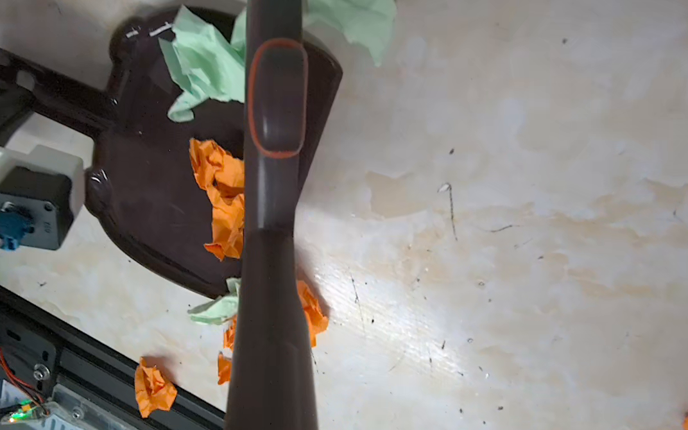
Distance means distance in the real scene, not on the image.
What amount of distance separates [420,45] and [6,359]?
16.53 inches

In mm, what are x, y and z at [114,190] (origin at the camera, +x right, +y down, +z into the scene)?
(-171, -17, 299)

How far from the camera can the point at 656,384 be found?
305 mm

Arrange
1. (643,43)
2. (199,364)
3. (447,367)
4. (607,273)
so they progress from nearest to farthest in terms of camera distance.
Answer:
(643,43), (607,273), (447,367), (199,364)

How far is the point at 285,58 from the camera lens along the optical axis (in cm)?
12.5

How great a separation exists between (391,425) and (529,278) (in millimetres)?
141

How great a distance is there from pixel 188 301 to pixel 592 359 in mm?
282

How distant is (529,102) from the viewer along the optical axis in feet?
0.894

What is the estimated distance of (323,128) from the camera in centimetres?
27.9

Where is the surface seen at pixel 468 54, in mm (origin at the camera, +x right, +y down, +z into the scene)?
(66, -83, 269)

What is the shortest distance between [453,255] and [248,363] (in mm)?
222

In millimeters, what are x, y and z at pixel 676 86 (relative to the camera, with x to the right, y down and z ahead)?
(168, -60, 266)

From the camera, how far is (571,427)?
12.47 inches

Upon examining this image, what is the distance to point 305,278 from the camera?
1.013 feet

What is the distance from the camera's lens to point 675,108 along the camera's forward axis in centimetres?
26.9

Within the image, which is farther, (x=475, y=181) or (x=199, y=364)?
(x=199, y=364)

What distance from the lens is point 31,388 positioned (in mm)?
335

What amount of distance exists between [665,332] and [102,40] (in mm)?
400

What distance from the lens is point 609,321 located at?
0.976ft

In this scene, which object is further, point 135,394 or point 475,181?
point 135,394

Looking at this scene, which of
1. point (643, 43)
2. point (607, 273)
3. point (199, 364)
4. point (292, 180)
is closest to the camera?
point (292, 180)

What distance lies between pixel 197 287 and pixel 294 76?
232mm

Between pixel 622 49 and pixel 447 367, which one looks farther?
pixel 447 367
